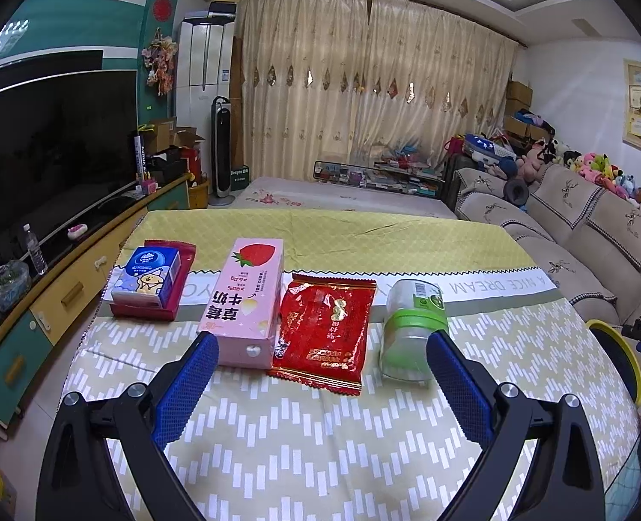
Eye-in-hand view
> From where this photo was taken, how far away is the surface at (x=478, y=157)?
192.0 centimeters
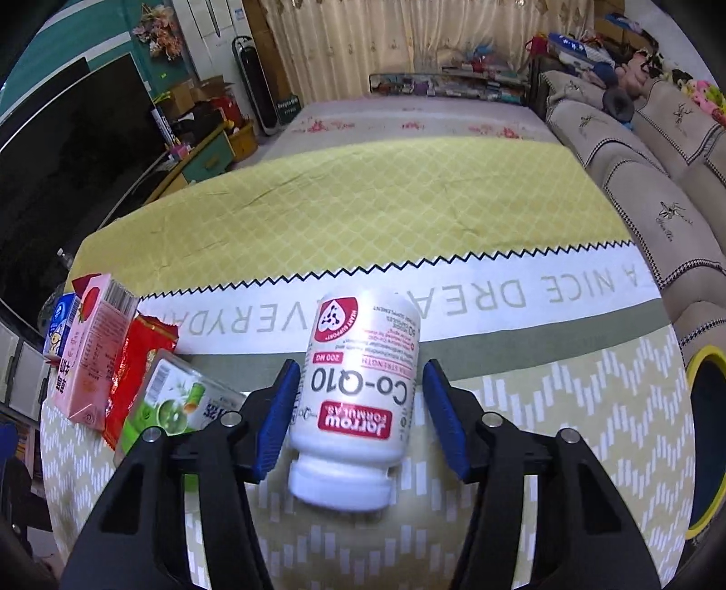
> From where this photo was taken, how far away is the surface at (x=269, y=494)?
11.0 centimeters
